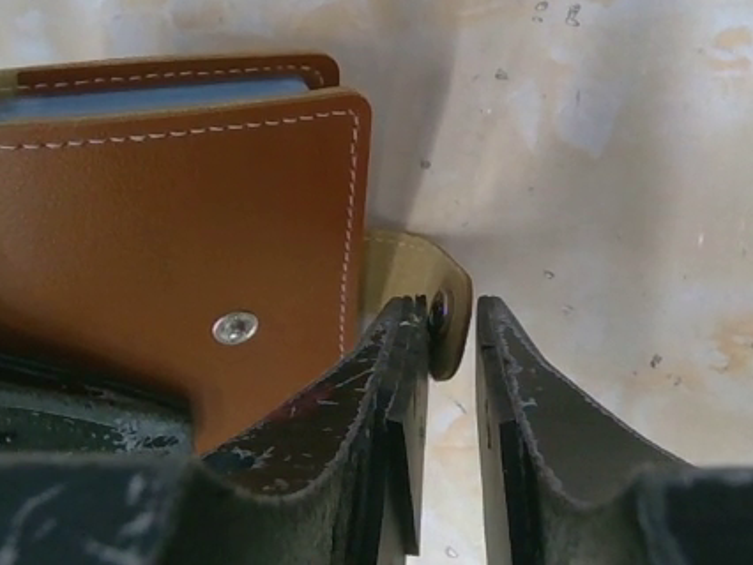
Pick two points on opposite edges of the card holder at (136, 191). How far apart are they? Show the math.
True span ≈ 5.9 cm
Edge pixels: (126, 61), (133, 378)
Apparent span = √((133 − 126)² + (378 − 61)²) = 317 px
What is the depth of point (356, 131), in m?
0.14
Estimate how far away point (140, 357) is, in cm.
14.3
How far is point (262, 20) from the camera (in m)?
0.18
